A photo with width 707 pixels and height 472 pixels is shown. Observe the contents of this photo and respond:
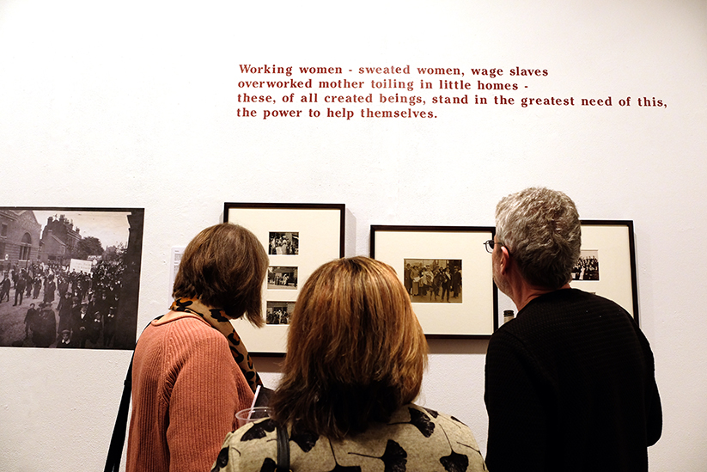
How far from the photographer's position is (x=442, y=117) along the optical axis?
224 cm

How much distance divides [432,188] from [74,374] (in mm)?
1832

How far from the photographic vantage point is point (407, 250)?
2131 millimetres

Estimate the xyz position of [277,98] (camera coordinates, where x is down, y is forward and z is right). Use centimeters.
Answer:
(-65, 226, -36)

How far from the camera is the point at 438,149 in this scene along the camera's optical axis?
222cm

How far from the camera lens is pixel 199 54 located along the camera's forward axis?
2.29 meters

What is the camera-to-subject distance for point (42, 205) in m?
2.24

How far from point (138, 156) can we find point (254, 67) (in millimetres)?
694

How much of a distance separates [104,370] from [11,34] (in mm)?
1703

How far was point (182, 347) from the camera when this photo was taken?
1.17m

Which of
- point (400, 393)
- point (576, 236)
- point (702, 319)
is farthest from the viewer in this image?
point (702, 319)

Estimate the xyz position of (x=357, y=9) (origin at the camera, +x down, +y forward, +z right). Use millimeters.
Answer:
(-1091, 2285, 21)

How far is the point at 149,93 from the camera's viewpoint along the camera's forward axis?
227 centimetres

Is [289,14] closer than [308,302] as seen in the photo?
No

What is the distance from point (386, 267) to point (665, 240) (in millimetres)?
1842

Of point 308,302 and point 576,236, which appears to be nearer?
point 308,302

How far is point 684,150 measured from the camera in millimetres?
2240

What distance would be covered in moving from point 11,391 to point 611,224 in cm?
282

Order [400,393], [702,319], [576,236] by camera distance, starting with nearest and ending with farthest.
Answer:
1. [400,393]
2. [576,236]
3. [702,319]

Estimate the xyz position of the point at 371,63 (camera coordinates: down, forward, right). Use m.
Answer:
(-0.82, 2.26, 0.09)

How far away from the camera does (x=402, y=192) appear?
219 cm

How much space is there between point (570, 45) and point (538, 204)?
57.4 inches

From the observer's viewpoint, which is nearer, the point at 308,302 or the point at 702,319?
the point at 308,302
